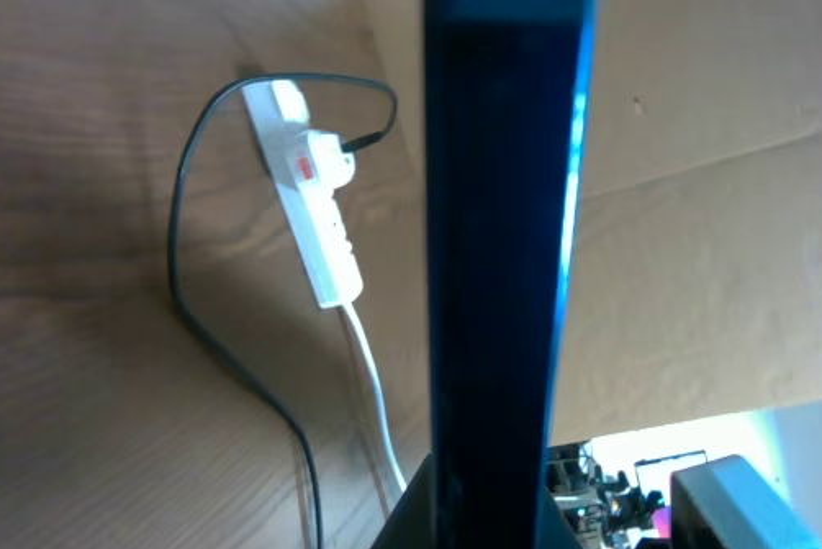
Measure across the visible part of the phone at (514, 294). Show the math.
Physical span ≈ 1.2 cm
Opposite edges: (429, 294), (567, 294)
Apparent span = 567 - 429 = 138 px
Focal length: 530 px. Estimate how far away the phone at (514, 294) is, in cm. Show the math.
Depth = focal length × physical span / apparent span = 530 × 1.2 / 138 = 4.6 cm
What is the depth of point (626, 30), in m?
0.794
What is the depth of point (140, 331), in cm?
29.5
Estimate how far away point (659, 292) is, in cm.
87.0
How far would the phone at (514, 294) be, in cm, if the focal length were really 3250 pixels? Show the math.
Depth = focal length × physical span / apparent span = 3250 × 1.2 / 138 = 28.3 cm
